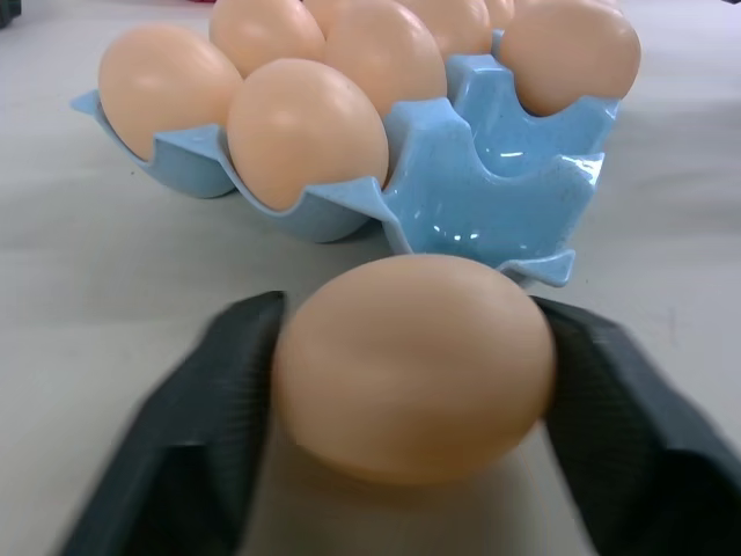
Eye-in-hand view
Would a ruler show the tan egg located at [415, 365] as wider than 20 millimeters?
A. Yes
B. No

A.

